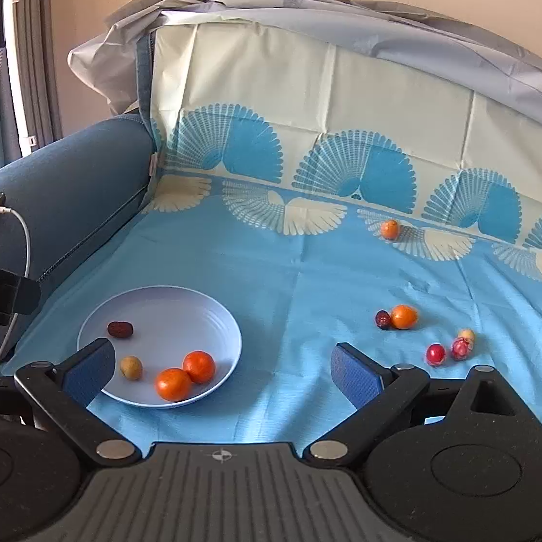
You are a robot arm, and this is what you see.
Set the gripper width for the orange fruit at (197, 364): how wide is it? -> Around 3.3 cm
